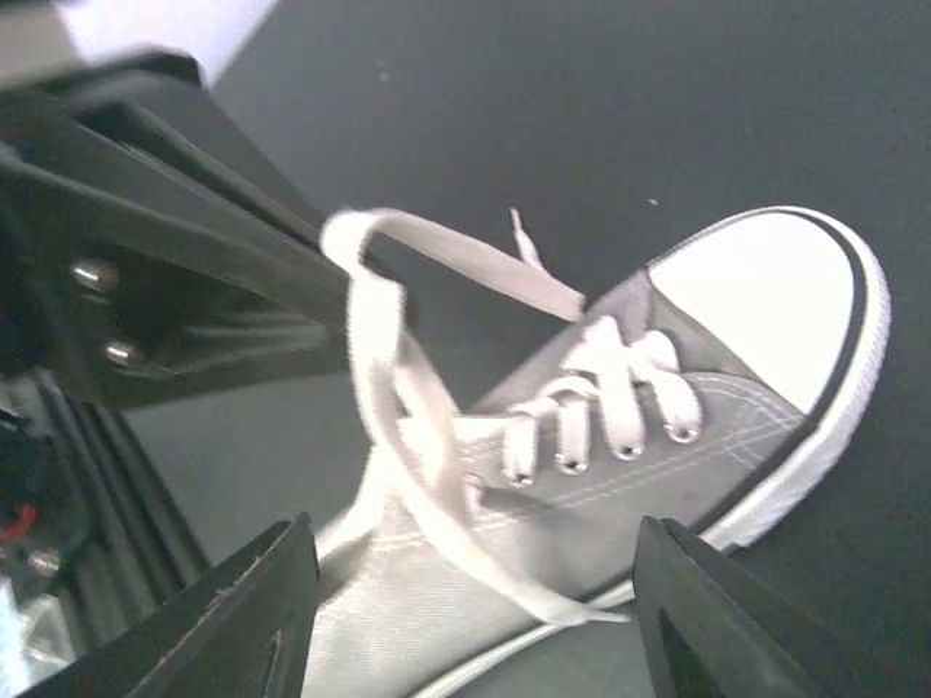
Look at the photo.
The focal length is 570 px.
<question>What would the camera-frame (x right, y down, z forward) coordinates of the shoe be, in centimetres, if you shifted the origin to the gripper's fingertips?</question>
<answer>6.5, -2.0, 6.6</answer>
